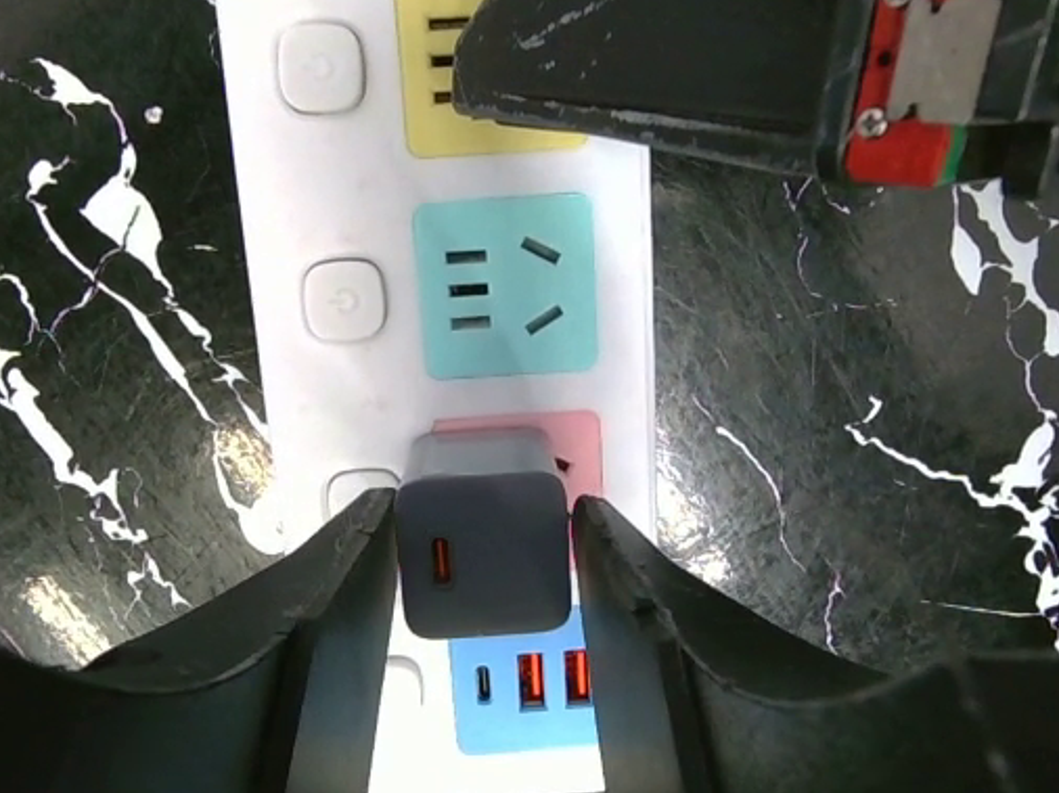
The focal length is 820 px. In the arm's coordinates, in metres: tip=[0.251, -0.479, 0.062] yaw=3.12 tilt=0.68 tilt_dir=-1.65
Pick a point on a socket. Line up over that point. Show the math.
Socket: at (505, 266)
Spot straight below the gripper: (486, 517)
Error right in the picture ~ 0.003 m
Error up in the picture ~ 0.045 m
Picture right, in the arm's axes = (cos(yaw), sin(yaw)) = (cos(3.12), sin(3.12)) = (-1.000, 0.022)
Picture up, in the arm's axes = (-sin(yaw), cos(yaw)) = (-0.022, -1.000)
Move = error right * picture right + error up * picture up = 0.003 * (-1.000, 0.022) + 0.045 * (-0.022, -1.000) = (-0.004, -0.045) m
New position = tip + move = (0.251, -0.479) + (-0.004, -0.045) = (0.247, -0.524) m
Length of the move = sqrt((-0.004)**2 + (-0.045)**2) = 0.045 m
Lined up already (within 0.02 m)? 0.045 >= 0.02, so no
